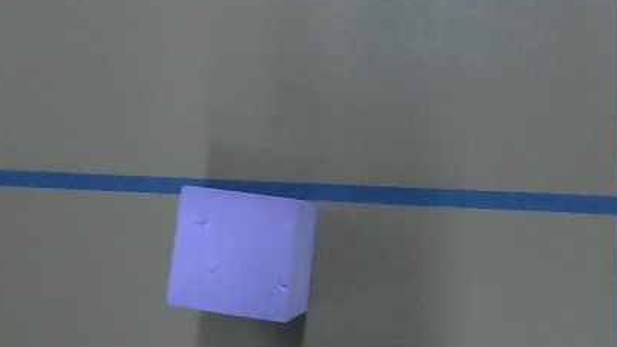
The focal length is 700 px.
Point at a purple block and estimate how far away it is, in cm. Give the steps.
Position in the image: (240, 255)
Edge pixels: (235, 315), (251, 193)
Apparent size = sqrt((251 - 235)^2 + (315 - 193)^2) = 123 px
Real size: about 6.3 cm
Distance = focal length * real size / apparent size = 700 * 6.3 / 123 = 35.9 cm
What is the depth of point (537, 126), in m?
0.409
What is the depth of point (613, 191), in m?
0.398
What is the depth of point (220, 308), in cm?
35.7
